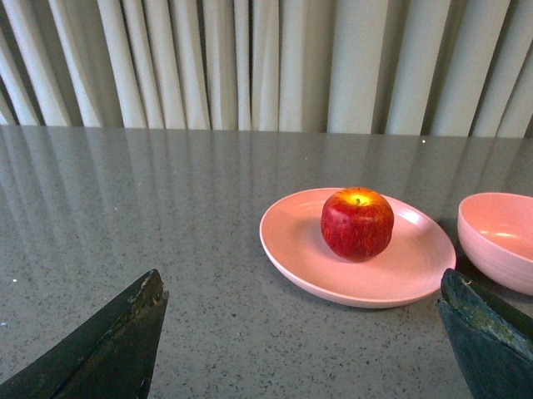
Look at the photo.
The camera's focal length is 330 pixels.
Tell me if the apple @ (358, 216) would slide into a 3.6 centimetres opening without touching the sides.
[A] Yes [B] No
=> [B]
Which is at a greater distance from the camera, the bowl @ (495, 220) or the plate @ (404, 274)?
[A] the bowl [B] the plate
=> [A]
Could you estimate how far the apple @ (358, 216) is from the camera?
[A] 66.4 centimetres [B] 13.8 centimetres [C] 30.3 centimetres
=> [C]
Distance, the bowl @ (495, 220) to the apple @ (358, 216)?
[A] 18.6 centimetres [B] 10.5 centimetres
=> [A]
